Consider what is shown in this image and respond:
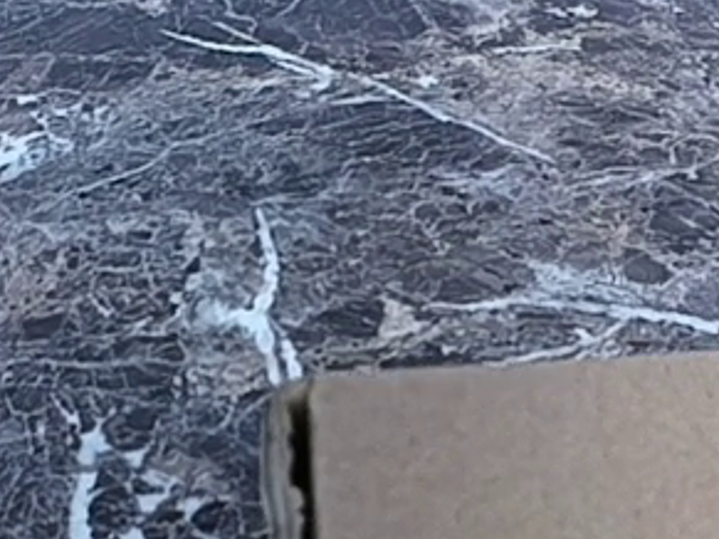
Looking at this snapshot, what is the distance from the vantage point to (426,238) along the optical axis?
265 mm

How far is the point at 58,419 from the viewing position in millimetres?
209

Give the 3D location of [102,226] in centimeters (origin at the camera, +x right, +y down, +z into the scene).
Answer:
(-8.1, -1.4, 26.0)

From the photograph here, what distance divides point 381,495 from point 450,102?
27.0cm

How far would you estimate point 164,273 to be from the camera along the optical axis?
0.248 metres

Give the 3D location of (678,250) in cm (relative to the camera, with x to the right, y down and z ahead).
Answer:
(10.6, -0.7, 27.0)

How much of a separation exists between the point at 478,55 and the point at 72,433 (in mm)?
228

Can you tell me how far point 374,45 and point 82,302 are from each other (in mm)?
172

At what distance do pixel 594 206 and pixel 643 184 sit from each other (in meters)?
0.027

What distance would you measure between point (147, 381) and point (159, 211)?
68mm

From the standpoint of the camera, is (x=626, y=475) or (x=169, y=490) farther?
(x=169, y=490)

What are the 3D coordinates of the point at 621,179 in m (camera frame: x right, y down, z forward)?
(0.094, -0.033, 0.295)

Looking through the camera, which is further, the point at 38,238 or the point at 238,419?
the point at 38,238

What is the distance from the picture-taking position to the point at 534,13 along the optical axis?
377 mm

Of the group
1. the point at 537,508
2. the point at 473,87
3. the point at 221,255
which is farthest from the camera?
the point at 473,87

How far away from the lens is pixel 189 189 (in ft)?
0.901

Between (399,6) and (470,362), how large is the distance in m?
0.202

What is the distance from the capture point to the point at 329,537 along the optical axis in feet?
0.202

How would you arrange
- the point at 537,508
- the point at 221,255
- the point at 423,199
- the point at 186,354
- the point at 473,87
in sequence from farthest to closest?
the point at 473,87, the point at 423,199, the point at 221,255, the point at 186,354, the point at 537,508

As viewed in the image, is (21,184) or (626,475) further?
(21,184)

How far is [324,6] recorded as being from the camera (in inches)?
14.45

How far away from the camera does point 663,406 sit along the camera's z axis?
0.071 m

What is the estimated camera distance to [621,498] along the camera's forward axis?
0.210 ft
